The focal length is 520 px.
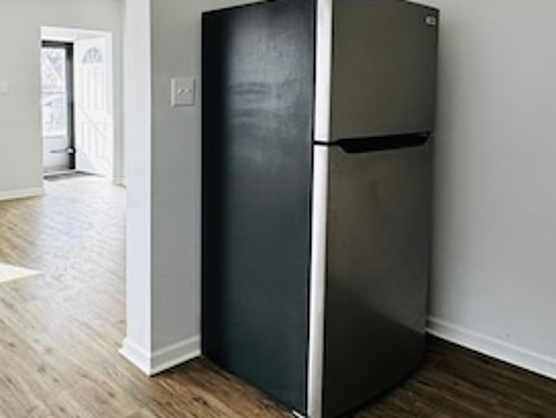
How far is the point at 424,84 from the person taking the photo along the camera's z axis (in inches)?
90.6

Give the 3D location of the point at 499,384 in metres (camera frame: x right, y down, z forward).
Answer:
(0.96, 0.75, 2.60)

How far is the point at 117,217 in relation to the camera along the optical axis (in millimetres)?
5179

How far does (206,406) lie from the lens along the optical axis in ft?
7.37

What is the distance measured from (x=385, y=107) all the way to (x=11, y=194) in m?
5.20

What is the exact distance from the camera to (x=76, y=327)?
2822 millimetres

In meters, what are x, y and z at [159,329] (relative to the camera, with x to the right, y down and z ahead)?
(-0.56, 0.54, 2.44)

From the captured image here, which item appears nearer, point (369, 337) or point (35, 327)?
point (369, 337)

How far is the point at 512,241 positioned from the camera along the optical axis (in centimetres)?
271

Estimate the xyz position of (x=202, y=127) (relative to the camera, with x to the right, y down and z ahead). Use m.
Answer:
(-0.37, -0.40, 2.43)

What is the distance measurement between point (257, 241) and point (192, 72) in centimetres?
83

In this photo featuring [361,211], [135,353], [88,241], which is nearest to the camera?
[361,211]

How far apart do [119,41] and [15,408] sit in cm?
565

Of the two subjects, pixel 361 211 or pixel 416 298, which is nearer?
pixel 361 211

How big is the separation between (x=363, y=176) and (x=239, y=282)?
731 millimetres

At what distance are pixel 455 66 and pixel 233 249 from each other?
146 centimetres

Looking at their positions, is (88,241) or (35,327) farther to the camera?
(88,241)

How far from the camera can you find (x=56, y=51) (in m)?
7.51

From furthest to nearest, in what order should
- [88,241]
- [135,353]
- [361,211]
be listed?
[88,241] > [135,353] > [361,211]

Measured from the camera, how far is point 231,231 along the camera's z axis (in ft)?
7.73

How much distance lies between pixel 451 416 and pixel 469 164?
3.84ft

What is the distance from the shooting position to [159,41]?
2.19 meters

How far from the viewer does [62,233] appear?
4.58 m
